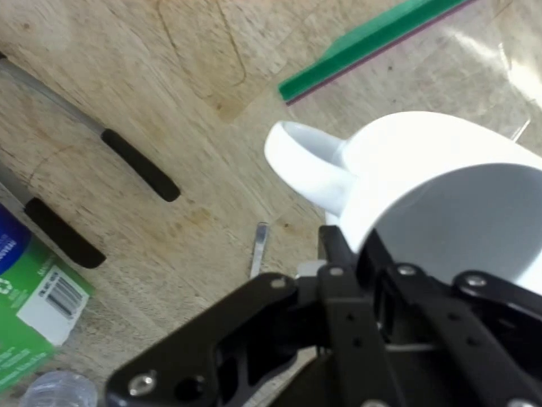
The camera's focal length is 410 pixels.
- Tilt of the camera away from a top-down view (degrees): 23 degrees
